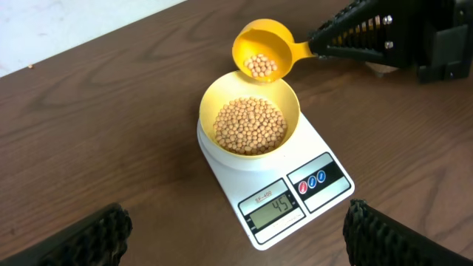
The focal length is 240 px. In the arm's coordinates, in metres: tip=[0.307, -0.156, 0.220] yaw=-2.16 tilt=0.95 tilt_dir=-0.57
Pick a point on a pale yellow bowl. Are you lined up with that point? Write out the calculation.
Pale yellow bowl: at (235, 86)
Spot straight below the gripper: (240, 248)
Offset right in the image ≈ -0.008 m
Offset up in the image ≈ 0.193 m
Image right, in the arm's axes = (cos(yaw), sin(yaw)) = (cos(-2.16), sin(-2.16)) = (-0.556, -0.831)
Image up, in the arm's axes = (-sin(yaw), cos(yaw)) = (0.831, -0.556)
Move = offset right × image right + offset up × image up = -0.008 × (-0.556, -0.831) + 0.193 × (0.831, -0.556) = (0.165, -0.101) m
Goal = tip + move = (0.307, -0.156) + (0.165, -0.101) = (0.472, -0.257) m
Distance to move = √(0.165² + (-0.101)²) = 0.193 m
Lined up (within 0.02 m)? 0.193 ≥ 0.02, so no
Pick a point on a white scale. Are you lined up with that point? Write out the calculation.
White scale: at (283, 188)
Spot straight below the gripper: (240, 248)
Offset right in the image ≈ 0.054 m
Offset up in the image ≈ 0.070 m
Image right, in the arm's axes = (cos(yaw), sin(yaw)) = (cos(-2.16), sin(-2.16)) = (-0.556, -0.831)
Image up, in the arm's axes = (-sin(yaw), cos(yaw)) = (0.831, -0.556)
Move = offset right × image right + offset up × image up = 0.054 × (-0.556, -0.831) + 0.070 × (0.831, -0.556) = (0.028, -0.084) m
Goal = tip + move = (0.307, -0.156) + (0.028, -0.084) = (0.335, -0.240) m
Distance to move = √(0.028² + (-0.084)²) = 0.089 m
Lined up (within 0.02 m)? 0.089 ≥ 0.02, so no
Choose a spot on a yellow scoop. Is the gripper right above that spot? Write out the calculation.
Yellow scoop: at (264, 38)
Spot straight below the gripper: (240, 248)
Offset right in the image ≈ 0.024 m
Offset up in the image ≈ 0.180 m
Image right, in the arm's axes = (cos(yaw), sin(yaw)) = (cos(-2.16), sin(-2.16)) = (-0.556, -0.831)
Image up, in the arm's axes = (-sin(yaw), cos(yaw)) = (0.831, -0.556)
Move = offset right × image right + offset up × image up = 0.024 × (-0.556, -0.831) + 0.180 × (0.831, -0.556) = (0.136, -0.120) m
Goal = tip + move = (0.307, -0.156) + (0.136, -0.120) = (0.443, -0.276) m
Distance to move = √(0.136² + (-0.120)²) = 0.181 m
Lined up (within 0.02 m)? 0.181 ≥ 0.02, so no
